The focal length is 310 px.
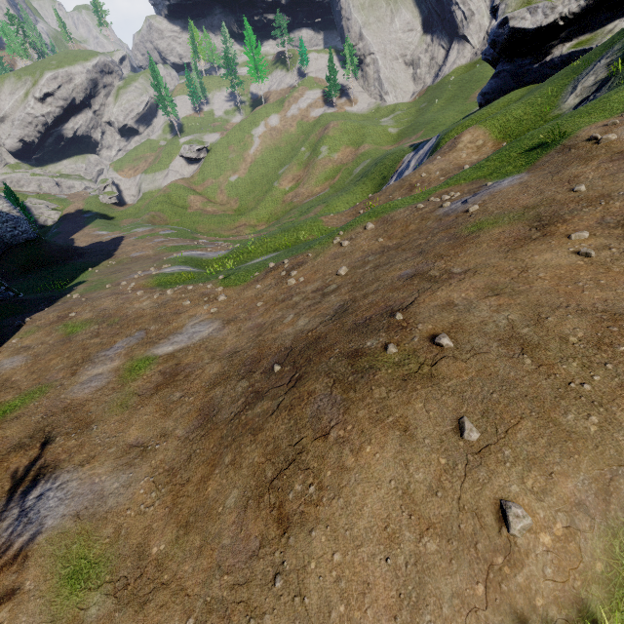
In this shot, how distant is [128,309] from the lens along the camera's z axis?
12.3m

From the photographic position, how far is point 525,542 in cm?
274

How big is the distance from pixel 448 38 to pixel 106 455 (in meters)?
88.7

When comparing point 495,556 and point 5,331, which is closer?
point 495,556

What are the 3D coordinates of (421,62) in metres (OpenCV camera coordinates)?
(24.21, -54.99, 68.88)

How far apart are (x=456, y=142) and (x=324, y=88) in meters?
70.3

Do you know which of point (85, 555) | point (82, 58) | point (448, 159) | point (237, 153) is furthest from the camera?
point (82, 58)

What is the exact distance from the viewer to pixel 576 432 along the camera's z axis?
3.03 m

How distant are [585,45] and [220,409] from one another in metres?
30.4

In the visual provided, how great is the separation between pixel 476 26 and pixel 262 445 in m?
84.8

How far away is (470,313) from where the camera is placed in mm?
4641

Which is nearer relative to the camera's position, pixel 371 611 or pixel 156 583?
pixel 371 611

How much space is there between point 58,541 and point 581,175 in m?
12.6

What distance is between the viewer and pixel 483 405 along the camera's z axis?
11.3 ft

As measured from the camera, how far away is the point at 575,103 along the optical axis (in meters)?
15.1

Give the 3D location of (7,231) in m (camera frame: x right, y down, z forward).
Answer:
(-28.84, -7.61, 29.53)

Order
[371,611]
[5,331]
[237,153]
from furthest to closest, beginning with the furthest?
[237,153], [5,331], [371,611]

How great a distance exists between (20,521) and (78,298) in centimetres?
1269

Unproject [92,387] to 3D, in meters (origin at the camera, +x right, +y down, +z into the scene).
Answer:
(-5.82, 2.00, 8.27)

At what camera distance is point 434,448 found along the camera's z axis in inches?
132

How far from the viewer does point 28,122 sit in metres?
70.4

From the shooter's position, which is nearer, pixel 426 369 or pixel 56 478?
pixel 426 369

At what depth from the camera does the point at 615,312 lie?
3.91 metres
